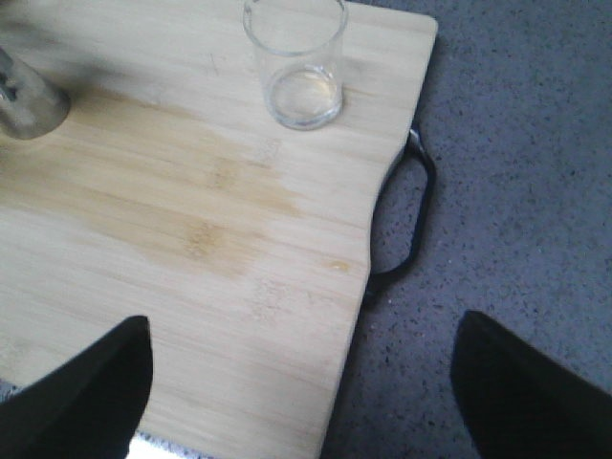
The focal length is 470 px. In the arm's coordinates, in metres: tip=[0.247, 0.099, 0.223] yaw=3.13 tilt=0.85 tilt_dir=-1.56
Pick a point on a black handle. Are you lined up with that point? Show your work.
Black handle: at (379, 281)
Going straight down, the gripper lands at: (318, 395)
Error right in the picture ≈ 0.030 m
Error up in the picture ≈ 0.051 m
Picture right, in the arm's axes = (cos(yaw), sin(yaw)) = (cos(3.13), sin(3.13)) = (-1.000, 0.012)
Picture up, in the arm's axes = (-sin(yaw), cos(yaw)) = (-0.012, -1.000)
Move = error right × picture right + error up × picture up = 0.030 × (-1.000, 0.012) + 0.051 × (-0.012, -1.000) = (-0.031, -0.051) m
New position = tip + move = (0.247, 0.099) + (-0.031, -0.051) = (0.216, 0.048) m
Distance to move = √((-0.031)² + (-0.051)²) = 0.060 m
Lined up (within 0.02 m)? 0.060 ≥ 0.02, so no
